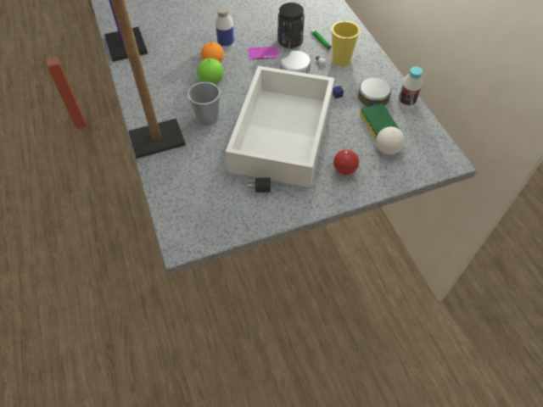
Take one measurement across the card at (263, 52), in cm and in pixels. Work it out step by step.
Real size: about 8.4 cm
Edge pixels: (249, 52), (277, 52)
Apparent size = 277 - 249 = 28 px
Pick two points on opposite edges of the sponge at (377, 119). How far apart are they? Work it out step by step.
Real size: about 6.8 cm
Edge pixels: (366, 126), (388, 113)
Apparent size = sqrt((388 - 366)^2 + (126 - 113)^2) = 26 px
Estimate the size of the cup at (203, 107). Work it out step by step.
Real size: about 10.5 cm
Edge pixels: (203, 82), (203, 125)
Apparent size = 125 - 82 = 43 px
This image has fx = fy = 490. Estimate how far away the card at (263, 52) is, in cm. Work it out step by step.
Distance = focal length * real size / apparent size = 490 * 8.4 / 28 = 147.0 cm
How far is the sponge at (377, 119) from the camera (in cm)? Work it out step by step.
Distance = focal length * real size / apparent size = 490 * 6.8 / 26 = 128.2 cm
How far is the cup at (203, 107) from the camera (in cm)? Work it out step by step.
Distance = focal length * real size / apparent size = 490 * 10.5 / 43 = 119.7 cm
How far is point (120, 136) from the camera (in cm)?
245.6
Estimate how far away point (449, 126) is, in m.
1.544
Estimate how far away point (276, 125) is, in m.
1.253
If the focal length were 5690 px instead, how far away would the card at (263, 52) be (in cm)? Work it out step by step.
Distance = focal length * real size / apparent size = 5690 * 8.4 / 28 = 1707.0 cm
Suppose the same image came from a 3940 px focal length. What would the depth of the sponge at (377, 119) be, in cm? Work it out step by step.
Distance = focal length * real size / apparent size = 3940 * 6.8 / 26 = 1030.5 cm
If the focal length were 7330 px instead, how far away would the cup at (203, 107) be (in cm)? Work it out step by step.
Distance = focal length * real size / apparent size = 7330 * 10.5 / 43 = 1789.9 cm
